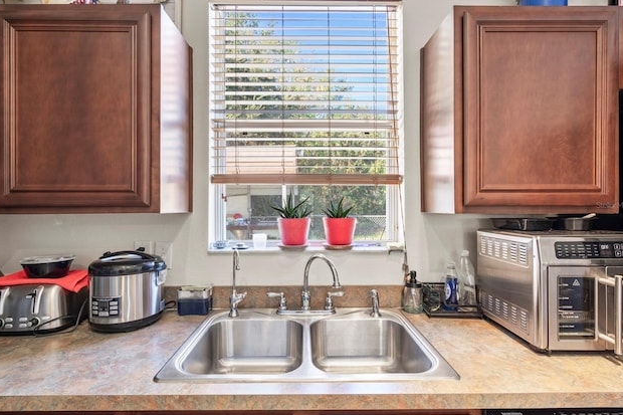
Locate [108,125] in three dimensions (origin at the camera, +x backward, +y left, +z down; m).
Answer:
(-1.22, 0.78, -0.32)

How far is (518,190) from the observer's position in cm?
122

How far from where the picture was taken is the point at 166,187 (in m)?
1.30

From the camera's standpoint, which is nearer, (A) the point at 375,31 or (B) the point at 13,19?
(B) the point at 13,19

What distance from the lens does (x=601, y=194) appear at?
123cm

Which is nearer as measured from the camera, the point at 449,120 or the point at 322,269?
the point at 449,120

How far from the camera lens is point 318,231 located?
68.0 inches

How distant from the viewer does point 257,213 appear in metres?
1.73

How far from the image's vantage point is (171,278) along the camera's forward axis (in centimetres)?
158

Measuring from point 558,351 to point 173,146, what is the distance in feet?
5.36

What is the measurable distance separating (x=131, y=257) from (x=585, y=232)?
1.82 metres

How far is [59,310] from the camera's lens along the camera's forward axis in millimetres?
1280

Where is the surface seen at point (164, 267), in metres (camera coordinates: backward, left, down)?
(-1.40, 0.65, 0.26)

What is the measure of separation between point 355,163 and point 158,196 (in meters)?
0.96

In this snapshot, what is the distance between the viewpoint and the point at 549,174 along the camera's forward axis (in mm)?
1223

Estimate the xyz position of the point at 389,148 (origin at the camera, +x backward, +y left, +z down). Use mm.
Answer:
(-1657, -403, -308)

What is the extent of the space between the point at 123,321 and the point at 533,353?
151 cm

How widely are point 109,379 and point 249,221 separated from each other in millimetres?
935

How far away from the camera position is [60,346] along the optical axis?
116cm

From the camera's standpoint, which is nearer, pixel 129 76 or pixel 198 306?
pixel 129 76

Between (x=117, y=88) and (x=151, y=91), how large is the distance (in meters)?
0.13
